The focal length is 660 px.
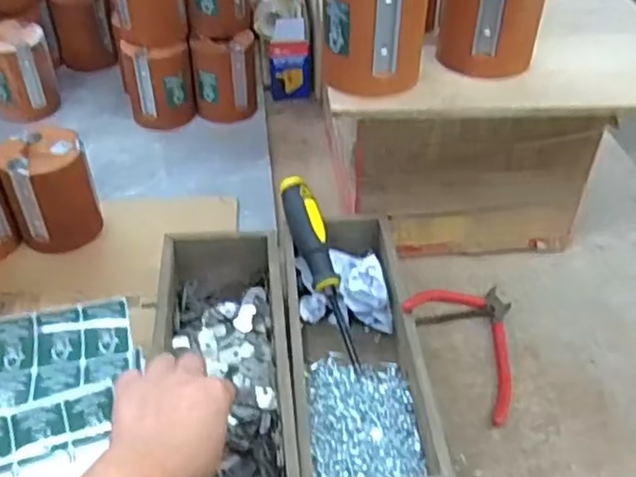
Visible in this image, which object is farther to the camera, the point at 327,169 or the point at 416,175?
the point at 327,169

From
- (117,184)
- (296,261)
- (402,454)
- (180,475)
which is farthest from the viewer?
(117,184)

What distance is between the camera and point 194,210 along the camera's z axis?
0.72 m

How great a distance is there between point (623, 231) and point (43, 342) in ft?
1.88

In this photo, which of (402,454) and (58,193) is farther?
(58,193)

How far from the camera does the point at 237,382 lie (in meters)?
0.52

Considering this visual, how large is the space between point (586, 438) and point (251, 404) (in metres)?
0.27

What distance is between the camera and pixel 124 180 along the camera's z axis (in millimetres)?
749

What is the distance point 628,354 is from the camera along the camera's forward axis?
57.9 centimetres

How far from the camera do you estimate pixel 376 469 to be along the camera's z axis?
46.6 cm

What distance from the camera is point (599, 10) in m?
0.65

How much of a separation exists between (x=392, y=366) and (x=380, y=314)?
0.05m

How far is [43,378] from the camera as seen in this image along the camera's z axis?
473mm

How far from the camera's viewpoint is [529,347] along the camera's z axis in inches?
23.14

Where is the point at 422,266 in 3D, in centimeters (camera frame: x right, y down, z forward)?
(10.3, 2.7, 65.1)

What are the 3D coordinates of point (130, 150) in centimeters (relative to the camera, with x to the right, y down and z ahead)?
(-22.8, -10.7, 80.7)

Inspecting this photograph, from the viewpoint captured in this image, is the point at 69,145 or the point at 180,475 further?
the point at 69,145

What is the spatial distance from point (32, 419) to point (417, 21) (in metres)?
0.39

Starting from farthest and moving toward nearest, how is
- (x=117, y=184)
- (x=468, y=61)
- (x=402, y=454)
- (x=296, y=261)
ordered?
(x=117, y=184), (x=296, y=261), (x=468, y=61), (x=402, y=454)

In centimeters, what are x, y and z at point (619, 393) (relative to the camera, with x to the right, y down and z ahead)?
(25.4, 13.0, 55.0)

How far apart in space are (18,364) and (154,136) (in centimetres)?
41.8

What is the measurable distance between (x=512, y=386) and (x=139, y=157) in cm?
50.3

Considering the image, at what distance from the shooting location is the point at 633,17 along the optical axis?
0.64 metres
